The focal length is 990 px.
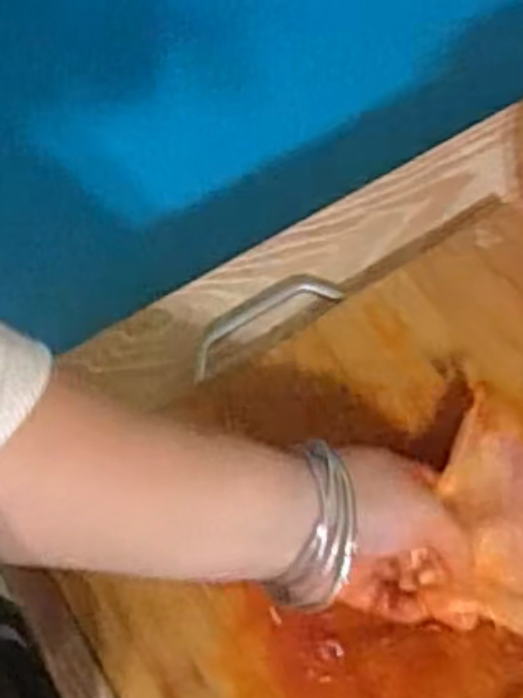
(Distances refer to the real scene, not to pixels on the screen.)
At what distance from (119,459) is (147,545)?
39mm

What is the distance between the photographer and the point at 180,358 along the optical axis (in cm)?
59.9

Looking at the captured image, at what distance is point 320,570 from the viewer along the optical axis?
0.425m

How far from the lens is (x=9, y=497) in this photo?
362 millimetres

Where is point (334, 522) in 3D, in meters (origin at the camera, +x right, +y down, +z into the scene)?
(0.030, 0.072, 0.426)

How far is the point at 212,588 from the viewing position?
1.720 ft

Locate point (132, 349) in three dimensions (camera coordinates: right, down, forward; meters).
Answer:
(-0.079, -0.001, 0.608)

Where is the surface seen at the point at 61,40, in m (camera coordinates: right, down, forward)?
(-0.232, -0.358, 1.116)

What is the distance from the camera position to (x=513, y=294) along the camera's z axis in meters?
0.585

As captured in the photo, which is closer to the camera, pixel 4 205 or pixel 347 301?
pixel 347 301

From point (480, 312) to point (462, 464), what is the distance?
4.56 inches

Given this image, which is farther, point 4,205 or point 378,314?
point 4,205

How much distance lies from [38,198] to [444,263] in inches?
22.31

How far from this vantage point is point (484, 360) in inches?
22.46

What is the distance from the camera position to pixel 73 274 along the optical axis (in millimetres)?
1044

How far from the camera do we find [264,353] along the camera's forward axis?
577 millimetres

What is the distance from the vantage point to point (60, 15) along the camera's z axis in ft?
3.688

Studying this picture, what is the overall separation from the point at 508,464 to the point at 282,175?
1.915 feet

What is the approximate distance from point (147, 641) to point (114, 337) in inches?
7.30
